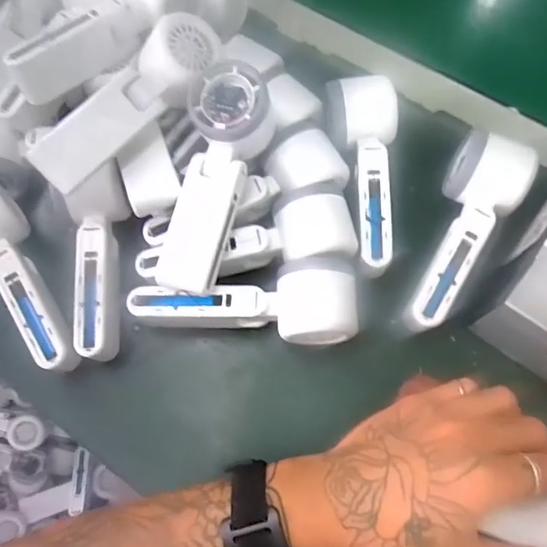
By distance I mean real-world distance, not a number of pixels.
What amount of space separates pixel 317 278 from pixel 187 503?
172 millimetres

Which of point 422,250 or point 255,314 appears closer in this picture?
point 255,314

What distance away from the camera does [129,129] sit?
362 millimetres

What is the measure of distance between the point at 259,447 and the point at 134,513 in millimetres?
124

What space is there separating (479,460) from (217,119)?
0.269 meters

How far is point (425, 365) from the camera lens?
0.396 meters

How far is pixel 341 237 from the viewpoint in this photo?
382 millimetres

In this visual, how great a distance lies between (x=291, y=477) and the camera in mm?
299

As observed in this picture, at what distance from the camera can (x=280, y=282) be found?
0.370m

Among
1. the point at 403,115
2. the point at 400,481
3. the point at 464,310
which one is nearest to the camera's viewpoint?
the point at 400,481

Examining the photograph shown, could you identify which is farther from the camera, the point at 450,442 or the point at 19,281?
the point at 19,281

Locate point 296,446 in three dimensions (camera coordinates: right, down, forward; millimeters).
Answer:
(18, 137, 399)

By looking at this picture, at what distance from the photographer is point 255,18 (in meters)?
0.471

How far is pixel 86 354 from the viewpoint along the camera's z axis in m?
0.356

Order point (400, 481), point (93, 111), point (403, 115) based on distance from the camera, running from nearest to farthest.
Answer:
point (400, 481), point (93, 111), point (403, 115)

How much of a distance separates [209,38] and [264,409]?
288 millimetres

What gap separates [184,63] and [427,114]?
0.216m

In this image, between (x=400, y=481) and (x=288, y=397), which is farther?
(x=288, y=397)

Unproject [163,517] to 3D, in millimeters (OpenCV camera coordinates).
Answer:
(-63, 140, 288)

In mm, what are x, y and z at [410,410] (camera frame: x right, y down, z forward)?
(84, 84, 309)

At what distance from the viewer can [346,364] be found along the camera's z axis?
1.317ft

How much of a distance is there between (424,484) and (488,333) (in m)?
0.147

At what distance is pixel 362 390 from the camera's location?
40.6cm
